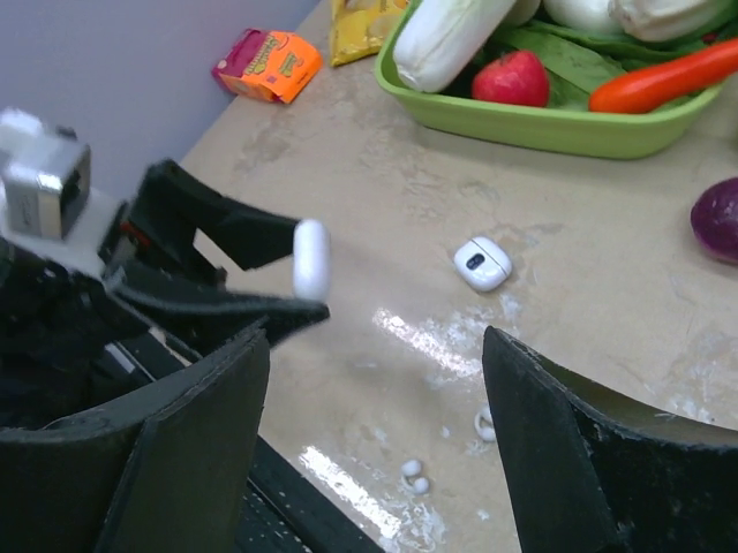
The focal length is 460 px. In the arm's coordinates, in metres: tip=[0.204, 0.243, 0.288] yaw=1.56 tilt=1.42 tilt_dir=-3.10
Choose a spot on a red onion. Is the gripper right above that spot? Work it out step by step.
Red onion: at (713, 216)
Going straight down, the gripper lands at: (493, 463)
Offset right in the image ~ 0.202 m
Offset up in the image ~ 0.165 m
Image right, in the arm's axes = (cos(yaw), sin(yaw)) = (cos(1.56), sin(1.56)) = (0.011, 1.000)
Image up, in the arm's axes = (-sin(yaw), cos(yaw)) = (-1.000, 0.011)
Move = offset right * image right + offset up * image up = 0.202 * (0.011, 1.000) + 0.165 * (-1.000, 0.011) = (-0.163, 0.204) m
Goal = tip + move = (0.204, 0.243) + (-0.163, 0.204) = (0.041, 0.447) m
Length of the move = sqrt((-0.163)**2 + 0.204**2) = 0.261 m
Lined up (within 0.02 m)? 0.261 >= 0.02, so no
